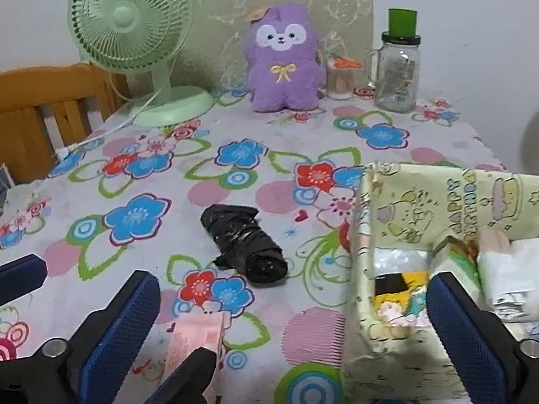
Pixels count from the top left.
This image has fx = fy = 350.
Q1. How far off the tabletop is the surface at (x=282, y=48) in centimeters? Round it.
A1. 11

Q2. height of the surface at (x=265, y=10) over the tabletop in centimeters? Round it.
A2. 17

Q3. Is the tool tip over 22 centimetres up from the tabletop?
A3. no

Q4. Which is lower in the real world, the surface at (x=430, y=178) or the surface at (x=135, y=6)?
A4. surface at (x=430, y=178)

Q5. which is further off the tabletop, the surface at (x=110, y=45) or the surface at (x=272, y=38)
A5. surface at (x=110, y=45)

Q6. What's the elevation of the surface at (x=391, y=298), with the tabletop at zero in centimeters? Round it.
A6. 4

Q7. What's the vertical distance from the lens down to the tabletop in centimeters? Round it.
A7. 24

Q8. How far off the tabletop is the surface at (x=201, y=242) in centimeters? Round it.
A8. 0

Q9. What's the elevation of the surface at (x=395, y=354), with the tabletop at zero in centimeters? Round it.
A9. 9

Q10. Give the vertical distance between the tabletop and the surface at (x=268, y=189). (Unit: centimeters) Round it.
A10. 0

